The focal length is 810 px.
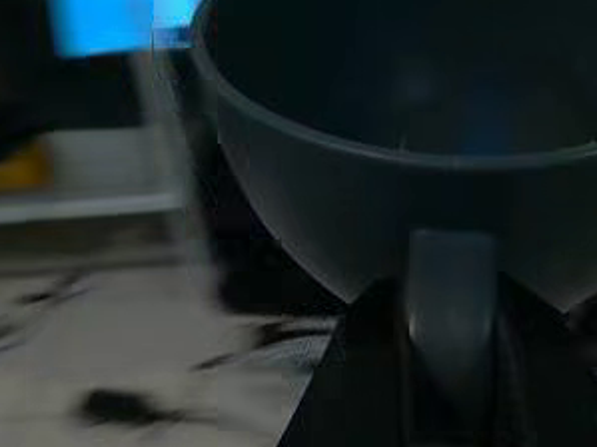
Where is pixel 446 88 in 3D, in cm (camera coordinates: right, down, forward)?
(3.4, -3.1, 18.2)

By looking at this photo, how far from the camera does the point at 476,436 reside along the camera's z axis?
0.091 metres

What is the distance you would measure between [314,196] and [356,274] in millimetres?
16

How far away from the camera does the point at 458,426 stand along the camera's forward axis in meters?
0.091

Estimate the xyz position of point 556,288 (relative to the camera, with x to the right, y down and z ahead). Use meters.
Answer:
(0.037, 0.009, 0.115)

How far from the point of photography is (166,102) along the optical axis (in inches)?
44.25

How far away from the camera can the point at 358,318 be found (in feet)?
0.307

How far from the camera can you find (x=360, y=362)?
85 mm

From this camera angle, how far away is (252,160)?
11.8 cm

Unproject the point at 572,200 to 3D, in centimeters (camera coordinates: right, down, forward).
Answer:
(3.5, -0.3, 10.0)

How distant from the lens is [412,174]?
98 mm

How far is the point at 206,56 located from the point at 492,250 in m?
0.053

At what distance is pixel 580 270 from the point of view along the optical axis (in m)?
0.113

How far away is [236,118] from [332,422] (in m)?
0.052

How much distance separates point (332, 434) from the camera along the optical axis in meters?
0.075
